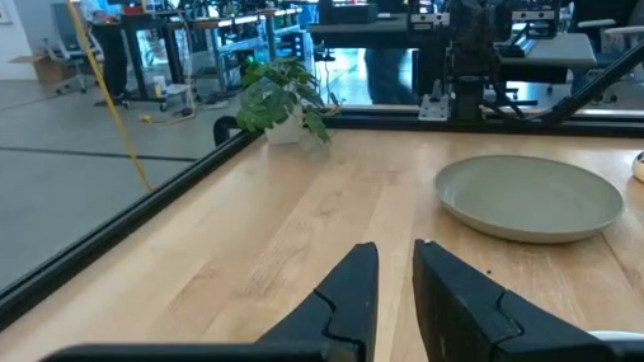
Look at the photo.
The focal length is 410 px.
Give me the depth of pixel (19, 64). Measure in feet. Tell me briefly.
Looks like 14 ft.

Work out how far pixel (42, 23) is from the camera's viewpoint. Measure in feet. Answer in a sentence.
It's 14 ft away.

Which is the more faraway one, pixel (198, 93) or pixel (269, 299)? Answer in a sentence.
Pixel (198, 93) is further away.

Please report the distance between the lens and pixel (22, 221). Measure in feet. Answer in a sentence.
I'd say 7 ft.

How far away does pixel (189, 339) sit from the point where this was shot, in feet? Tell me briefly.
1 ft or so.

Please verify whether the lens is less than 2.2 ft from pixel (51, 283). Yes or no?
Yes

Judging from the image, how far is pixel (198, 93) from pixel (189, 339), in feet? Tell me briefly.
roughly 12 ft

